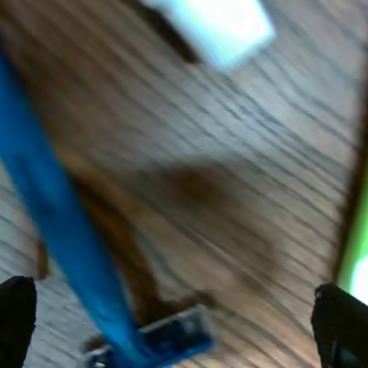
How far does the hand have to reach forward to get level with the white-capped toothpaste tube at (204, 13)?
1.4 cm
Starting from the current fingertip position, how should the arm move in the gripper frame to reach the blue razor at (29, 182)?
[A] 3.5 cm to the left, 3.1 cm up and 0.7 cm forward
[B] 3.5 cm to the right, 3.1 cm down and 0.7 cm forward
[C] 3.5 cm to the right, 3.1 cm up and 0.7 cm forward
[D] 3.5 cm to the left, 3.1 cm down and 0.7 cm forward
A
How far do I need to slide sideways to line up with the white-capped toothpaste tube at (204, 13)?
0.8 cm to the right
